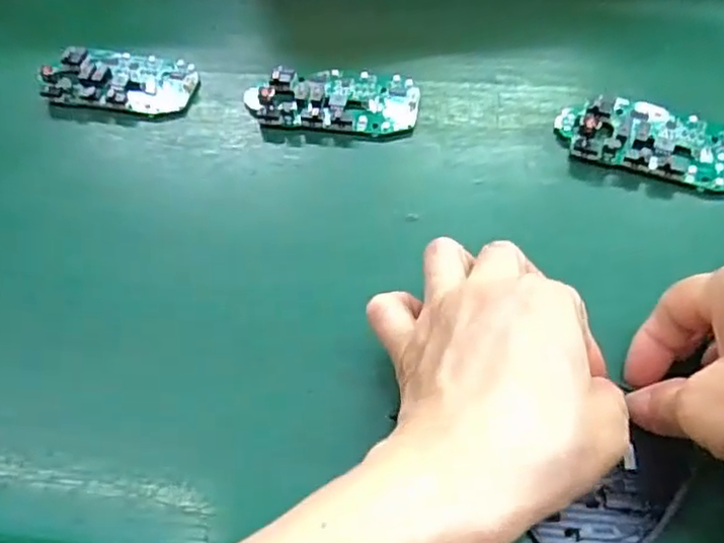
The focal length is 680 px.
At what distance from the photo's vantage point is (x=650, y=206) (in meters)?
0.362

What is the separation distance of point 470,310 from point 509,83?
201 mm

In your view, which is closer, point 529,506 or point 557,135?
point 529,506

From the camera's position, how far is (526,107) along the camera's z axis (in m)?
0.381

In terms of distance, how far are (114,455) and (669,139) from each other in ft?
1.023

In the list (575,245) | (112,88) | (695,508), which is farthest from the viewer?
(112,88)

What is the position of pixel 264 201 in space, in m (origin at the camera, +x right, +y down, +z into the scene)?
(-0.052, -0.038, 0.365)

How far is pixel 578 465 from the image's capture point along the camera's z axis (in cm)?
20.5

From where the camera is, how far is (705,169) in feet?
1.134

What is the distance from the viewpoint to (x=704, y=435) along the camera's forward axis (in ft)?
0.729

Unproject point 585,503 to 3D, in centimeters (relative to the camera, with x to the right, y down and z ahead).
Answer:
(8.8, 9.2, 26.9)

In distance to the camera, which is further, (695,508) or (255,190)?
(255,190)

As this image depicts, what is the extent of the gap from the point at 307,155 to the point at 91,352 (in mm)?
152

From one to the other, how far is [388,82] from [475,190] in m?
0.083

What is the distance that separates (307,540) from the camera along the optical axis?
0.594 ft

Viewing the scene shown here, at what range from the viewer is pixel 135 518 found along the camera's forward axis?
274 millimetres

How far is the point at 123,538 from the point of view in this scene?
270mm

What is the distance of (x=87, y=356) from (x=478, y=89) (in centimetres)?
25.5

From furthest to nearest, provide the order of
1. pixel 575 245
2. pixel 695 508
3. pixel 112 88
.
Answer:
pixel 112 88 → pixel 575 245 → pixel 695 508

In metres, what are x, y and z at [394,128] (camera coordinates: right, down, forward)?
(0.018, -0.080, 0.378)

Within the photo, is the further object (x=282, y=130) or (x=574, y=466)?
(x=282, y=130)

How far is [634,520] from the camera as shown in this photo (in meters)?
0.265

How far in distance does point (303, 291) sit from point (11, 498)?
0.533 feet
